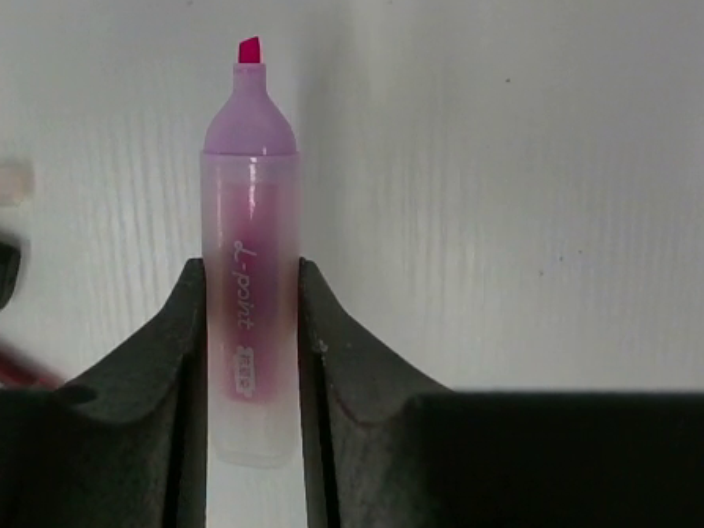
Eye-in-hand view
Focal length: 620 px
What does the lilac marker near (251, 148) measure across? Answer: Around 22 mm.
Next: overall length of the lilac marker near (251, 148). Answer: Around 101 mm.
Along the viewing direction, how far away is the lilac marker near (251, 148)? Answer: Around 136 mm.
